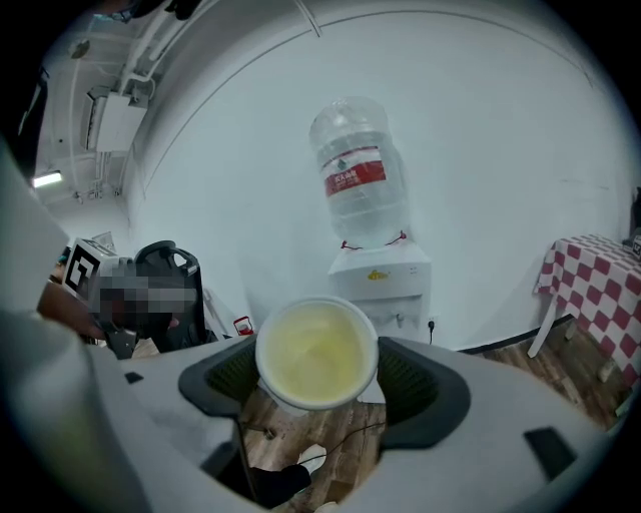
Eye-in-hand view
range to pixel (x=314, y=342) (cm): 10.2
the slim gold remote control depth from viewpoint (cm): Not in view
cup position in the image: (x=315, y=353)
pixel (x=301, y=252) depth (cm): 77.4
